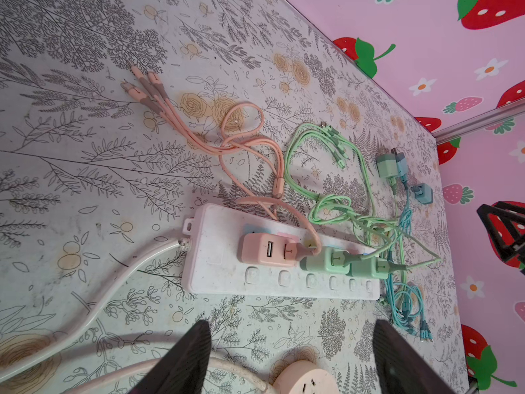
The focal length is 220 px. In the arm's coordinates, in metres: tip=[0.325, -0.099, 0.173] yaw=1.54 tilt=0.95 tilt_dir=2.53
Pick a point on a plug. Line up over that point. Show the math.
Plug: at (263, 246)
Spot straight below the gripper: (188, 299)
Error right in the image ≈ 0.038 m
Error up in the image ≈ 0.043 m
Image right, in the arm's axes = (cos(yaw), sin(yaw)) = (cos(1.54), sin(1.54)) = (0.031, 1.000)
Image up, in the arm's axes = (-sin(yaw), cos(yaw)) = (-1.000, 0.031)
Move = error right × image right + error up × image up = 0.038 × (0.031, 1.000) + 0.043 × (-1.000, 0.031) = (-0.042, 0.039) m
New position = tip + move = (0.325, -0.099) + (-0.042, 0.039) = (0.283, -0.060) m
Distance to move = √((-0.042)² + 0.039²) = 0.057 m
Lined up to begin with (within 0.02 m)? 0.057 ≥ 0.02, so no
